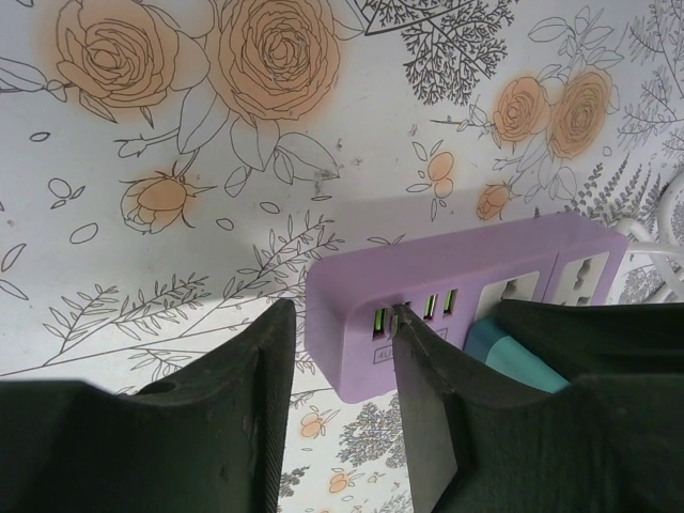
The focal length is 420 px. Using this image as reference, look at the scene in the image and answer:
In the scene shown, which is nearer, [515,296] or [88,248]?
[88,248]

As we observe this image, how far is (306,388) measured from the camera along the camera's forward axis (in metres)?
0.189

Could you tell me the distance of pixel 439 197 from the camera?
0.174 m

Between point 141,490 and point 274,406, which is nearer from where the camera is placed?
point 141,490

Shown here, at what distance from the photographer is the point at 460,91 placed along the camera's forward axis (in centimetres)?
15.5

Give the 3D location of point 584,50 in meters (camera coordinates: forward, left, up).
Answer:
(0.175, -0.104, 0.087)

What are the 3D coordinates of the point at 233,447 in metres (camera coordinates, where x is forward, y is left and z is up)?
(0.068, 0.017, -0.031)

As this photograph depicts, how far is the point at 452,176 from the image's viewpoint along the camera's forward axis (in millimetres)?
172

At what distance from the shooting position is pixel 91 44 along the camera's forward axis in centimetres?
10.0

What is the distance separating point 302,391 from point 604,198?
0.194 m

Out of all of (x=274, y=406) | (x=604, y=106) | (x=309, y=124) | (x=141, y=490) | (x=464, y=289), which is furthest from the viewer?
(x=604, y=106)

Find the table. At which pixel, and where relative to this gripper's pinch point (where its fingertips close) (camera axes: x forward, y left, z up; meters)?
[160, 246], offset (-0.020, 0.056, 0.022)

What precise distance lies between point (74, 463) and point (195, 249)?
10.5cm

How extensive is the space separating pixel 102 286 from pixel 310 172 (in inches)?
2.94

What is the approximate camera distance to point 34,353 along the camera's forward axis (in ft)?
0.413

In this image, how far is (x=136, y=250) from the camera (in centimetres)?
12.6

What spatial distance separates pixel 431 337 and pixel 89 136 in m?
0.102

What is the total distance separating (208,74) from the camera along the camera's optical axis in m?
0.114
